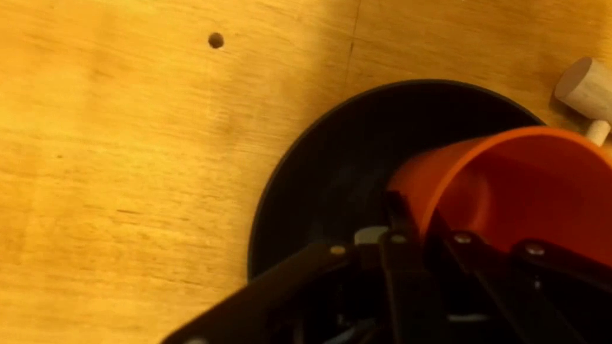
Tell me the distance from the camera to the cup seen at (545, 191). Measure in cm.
~18.6 centimeters.

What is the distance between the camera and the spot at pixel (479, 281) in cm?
~10.0 centimeters.

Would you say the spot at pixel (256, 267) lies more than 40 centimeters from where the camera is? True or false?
False.

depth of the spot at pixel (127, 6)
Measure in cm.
~25.6 centimeters.

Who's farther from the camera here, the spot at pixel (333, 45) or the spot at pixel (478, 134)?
The spot at pixel (333, 45).

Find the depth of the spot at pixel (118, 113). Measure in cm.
~25.2 centimeters.

